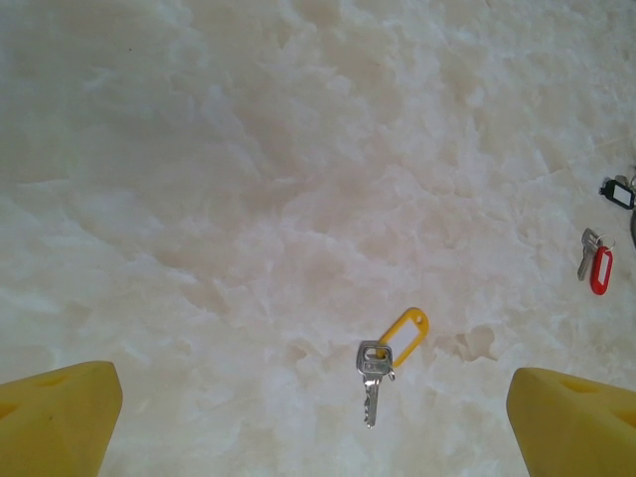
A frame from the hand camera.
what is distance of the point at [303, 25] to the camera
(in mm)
273

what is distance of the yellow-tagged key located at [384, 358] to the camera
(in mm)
262

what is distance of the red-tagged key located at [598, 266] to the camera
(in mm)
372

